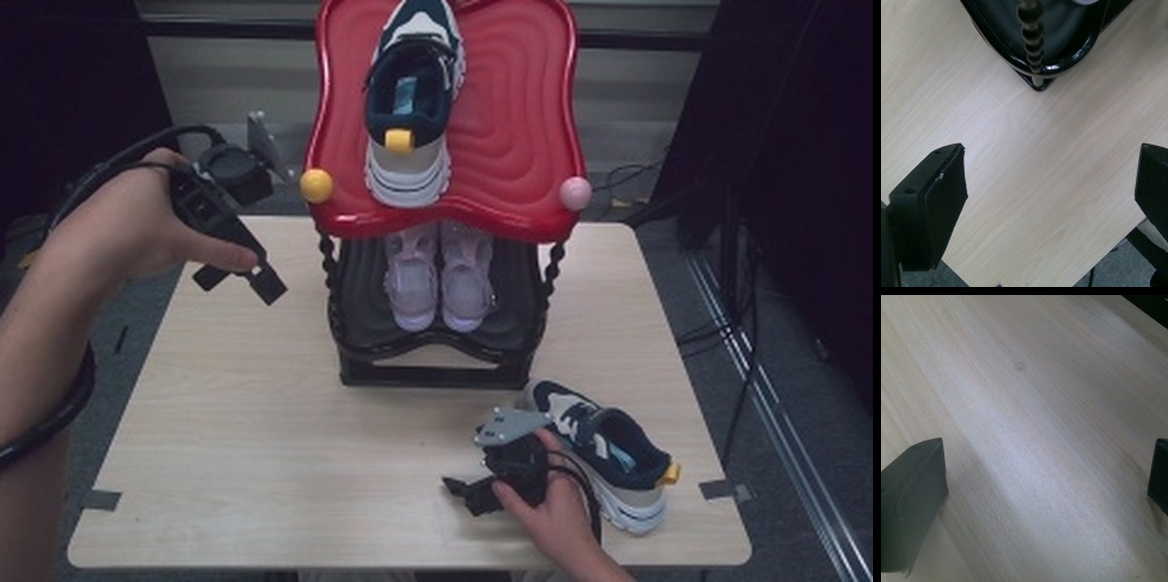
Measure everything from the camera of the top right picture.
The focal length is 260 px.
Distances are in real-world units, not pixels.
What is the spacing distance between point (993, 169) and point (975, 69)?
15.0 cm

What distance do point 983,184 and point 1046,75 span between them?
0.197 meters

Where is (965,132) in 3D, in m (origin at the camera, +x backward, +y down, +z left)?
(-0.391, -0.017, 0.089)

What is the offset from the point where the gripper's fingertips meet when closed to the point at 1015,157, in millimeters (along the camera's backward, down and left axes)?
(-277, 13, 24)

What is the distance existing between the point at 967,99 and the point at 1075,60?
180mm

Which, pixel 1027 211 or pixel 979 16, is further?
pixel 1027 211

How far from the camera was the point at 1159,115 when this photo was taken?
1.225 feet

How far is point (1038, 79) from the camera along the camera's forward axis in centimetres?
32.3

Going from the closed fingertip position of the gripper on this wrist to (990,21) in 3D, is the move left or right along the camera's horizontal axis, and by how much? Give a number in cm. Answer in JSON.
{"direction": "left", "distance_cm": 4.4}

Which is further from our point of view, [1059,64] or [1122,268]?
[1122,268]

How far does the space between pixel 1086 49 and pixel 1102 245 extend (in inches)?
11.26

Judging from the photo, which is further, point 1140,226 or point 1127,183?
point 1140,226

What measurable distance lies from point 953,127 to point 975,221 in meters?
0.149

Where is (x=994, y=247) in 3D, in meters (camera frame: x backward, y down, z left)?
(-0.400, 0.162, 0.047)

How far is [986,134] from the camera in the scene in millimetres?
390

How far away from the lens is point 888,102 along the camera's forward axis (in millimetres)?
394

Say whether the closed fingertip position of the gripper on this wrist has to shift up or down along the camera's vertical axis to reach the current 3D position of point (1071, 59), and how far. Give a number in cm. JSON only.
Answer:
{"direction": "up", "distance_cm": 9.7}

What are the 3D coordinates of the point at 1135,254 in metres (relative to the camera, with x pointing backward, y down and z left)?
(-1.067, 0.459, -0.459)

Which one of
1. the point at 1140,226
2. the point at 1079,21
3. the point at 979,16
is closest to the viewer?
the point at 979,16

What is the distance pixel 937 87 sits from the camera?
1.276ft

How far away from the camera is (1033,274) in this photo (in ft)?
1.312

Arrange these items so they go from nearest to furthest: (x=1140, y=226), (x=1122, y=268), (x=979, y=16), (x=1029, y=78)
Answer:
(x=979, y=16) → (x=1029, y=78) → (x=1140, y=226) → (x=1122, y=268)

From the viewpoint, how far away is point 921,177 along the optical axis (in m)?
0.072

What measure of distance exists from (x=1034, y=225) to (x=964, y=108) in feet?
0.679

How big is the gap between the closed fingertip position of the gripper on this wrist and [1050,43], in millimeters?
199

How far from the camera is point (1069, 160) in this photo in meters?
0.386

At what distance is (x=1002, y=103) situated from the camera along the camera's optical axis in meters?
0.386
